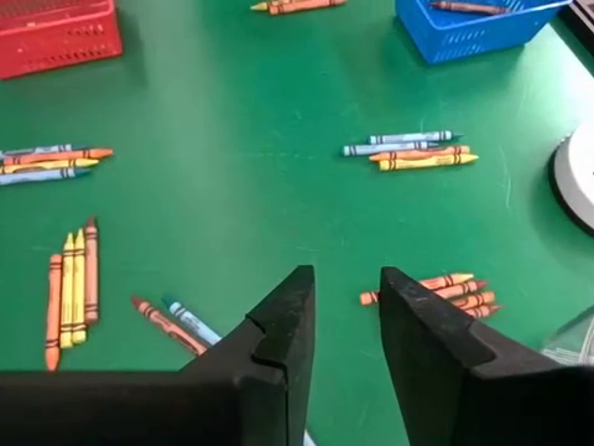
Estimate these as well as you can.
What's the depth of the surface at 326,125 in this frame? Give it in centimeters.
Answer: 38.5 cm.
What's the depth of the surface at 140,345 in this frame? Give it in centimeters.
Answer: 30.2 cm.
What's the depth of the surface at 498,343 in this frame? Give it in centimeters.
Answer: 6.5 cm.
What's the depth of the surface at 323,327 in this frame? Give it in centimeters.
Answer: 30.4 cm.
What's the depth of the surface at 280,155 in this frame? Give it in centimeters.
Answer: 37.2 cm.
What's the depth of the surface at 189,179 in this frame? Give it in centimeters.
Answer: 36.3 cm.
